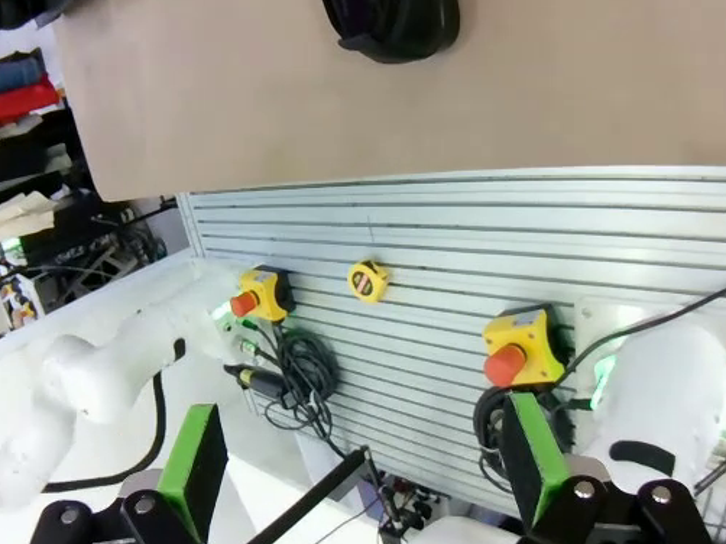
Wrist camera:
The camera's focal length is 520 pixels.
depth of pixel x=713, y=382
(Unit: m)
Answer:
about 0.430 meters
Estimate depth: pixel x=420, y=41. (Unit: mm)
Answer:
about 354 millimeters
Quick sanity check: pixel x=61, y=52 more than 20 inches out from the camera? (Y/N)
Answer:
Y
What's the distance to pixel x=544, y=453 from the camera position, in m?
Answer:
about 0.110 meters
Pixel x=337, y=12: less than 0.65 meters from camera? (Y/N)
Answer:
Y
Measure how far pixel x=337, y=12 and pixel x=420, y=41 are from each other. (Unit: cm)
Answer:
about 6.4 centimeters
